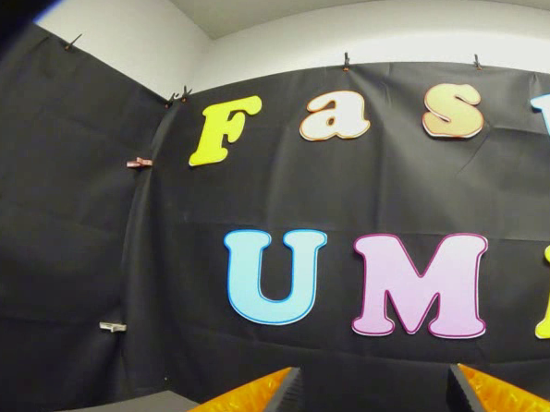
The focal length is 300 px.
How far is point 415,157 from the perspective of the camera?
76.6 cm

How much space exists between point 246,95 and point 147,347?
1214mm

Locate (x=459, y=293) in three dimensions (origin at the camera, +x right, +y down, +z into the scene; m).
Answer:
(0.441, 0.243, 0.593)

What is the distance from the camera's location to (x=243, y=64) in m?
1.326

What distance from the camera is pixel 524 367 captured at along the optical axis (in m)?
0.435

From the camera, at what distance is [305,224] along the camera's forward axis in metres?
0.858

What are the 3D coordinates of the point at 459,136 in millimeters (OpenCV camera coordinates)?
(512, -255, 725)

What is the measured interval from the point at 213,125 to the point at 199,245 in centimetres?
54.6

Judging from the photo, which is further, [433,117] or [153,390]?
[153,390]

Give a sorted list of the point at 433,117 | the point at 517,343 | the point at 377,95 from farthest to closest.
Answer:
the point at 377,95, the point at 433,117, the point at 517,343

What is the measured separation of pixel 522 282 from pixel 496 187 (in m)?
0.303

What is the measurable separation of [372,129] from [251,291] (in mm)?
672

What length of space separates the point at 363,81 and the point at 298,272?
0.769 meters

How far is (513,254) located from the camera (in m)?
0.554

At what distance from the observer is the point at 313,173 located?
900mm

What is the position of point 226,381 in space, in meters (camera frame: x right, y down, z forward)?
(-0.224, 0.648, 0.835)

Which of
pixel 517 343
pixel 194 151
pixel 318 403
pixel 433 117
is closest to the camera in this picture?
pixel 517 343

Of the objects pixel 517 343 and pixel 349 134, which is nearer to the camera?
pixel 517 343

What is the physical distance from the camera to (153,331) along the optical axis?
1031mm

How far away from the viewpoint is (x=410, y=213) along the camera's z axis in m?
0.722

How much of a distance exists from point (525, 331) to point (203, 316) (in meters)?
0.979

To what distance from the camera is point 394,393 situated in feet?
1.936

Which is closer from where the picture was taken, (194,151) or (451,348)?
(451,348)
